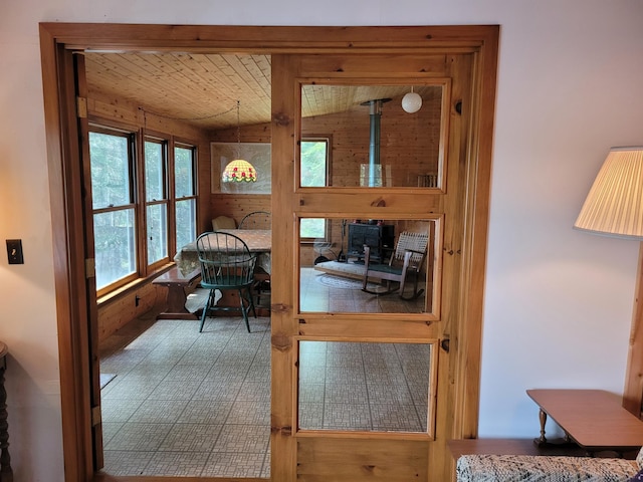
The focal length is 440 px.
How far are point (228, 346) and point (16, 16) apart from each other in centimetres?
293

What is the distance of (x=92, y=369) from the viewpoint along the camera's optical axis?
2.03m

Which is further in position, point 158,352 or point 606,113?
point 158,352

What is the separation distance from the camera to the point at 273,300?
1923 millimetres

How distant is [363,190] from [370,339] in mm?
656

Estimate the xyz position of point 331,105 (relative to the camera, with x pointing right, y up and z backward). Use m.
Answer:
(0.04, 0.60, -1.96)

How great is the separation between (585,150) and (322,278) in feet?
4.01

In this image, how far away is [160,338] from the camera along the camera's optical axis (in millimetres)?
4145

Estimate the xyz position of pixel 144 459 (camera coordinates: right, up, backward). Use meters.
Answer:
(-0.95, -1.17, -2.34)

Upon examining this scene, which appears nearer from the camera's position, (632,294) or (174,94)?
(632,294)

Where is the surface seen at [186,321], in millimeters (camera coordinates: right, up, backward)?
(-1431, -856, -4633)

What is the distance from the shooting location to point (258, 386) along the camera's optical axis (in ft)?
10.6

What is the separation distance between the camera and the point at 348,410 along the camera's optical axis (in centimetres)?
227

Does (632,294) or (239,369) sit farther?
(239,369)

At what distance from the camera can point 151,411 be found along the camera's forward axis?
9.38 ft

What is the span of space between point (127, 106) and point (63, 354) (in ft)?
10.2

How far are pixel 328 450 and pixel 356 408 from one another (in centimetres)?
37

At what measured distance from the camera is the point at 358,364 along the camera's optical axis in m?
2.24

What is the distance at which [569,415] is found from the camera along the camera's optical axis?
1648mm

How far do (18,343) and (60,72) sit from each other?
3.83 ft

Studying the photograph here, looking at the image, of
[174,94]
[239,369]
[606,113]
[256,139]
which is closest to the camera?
[606,113]

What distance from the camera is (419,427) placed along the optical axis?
201 centimetres

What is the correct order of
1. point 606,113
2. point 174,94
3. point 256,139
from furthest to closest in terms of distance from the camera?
point 256,139, point 174,94, point 606,113
